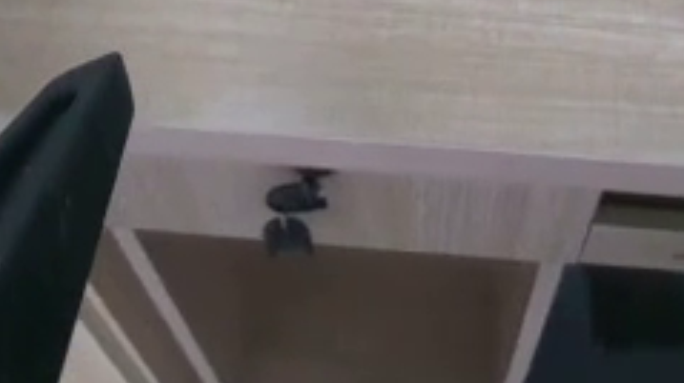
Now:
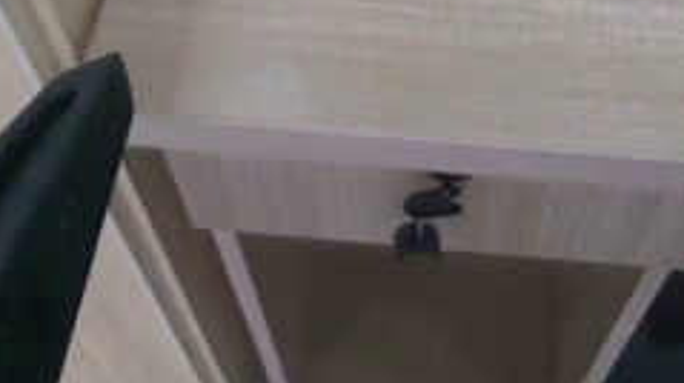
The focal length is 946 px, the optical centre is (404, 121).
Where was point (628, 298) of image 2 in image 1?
[530, 294]
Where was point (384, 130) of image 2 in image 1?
[235, 124]
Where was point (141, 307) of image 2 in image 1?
hidden
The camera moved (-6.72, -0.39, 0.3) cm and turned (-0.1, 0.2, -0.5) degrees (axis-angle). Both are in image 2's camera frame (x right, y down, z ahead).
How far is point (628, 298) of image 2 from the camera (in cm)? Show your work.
In image 1: (530, 294)
Lens distortion: small
Without the rotation = (530, 294) rotated by (0.1, -0.2, 0.5) degrees = (525, 293)
Shift in x = 525 - 628 = -103 px
Pixels from centre = 525 - 404 = 121 px
Depth = (focal length · move right - pixels from centre · move ahead) / shift = (946 · (-6.72) - 121 · 0.3) / (-103) = (-6357.12 - 36.3) / (-103) = -6393.42 / (-103) = 62.1 cm
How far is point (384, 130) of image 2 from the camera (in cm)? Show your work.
In image 1: (235, 124)
Lens distortion: small
Without the rotation = (235, 124) rotated by (0.1, -0.2, 0.5) degrees = (232, 121)
Shift in x = 232 - 384 = -152 px
Pixels from centre = 232 - 404 = -172 px
Depth = (focal length · move right - pixels from centre · move ahead) / shift = (946 · (-6.72) - (-172) · 0.3) / (-152) = (-6357.12 - (-51.6)) / (-152) = -6305.52 / (-152) = 41.5 cm
